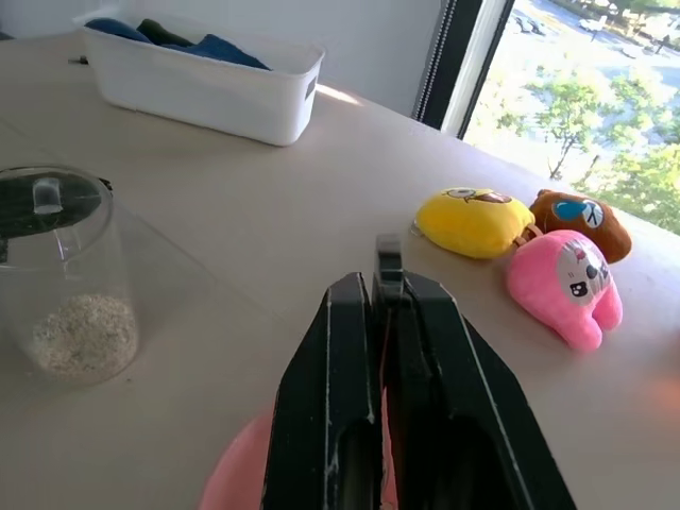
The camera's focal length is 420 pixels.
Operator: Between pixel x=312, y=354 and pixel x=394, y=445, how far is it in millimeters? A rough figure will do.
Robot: around 20 mm
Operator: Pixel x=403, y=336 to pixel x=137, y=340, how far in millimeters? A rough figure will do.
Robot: around 254 mm
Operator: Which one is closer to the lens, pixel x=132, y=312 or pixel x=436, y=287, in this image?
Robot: pixel x=436, y=287
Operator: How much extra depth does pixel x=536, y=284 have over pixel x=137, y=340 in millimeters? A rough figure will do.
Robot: around 49 mm
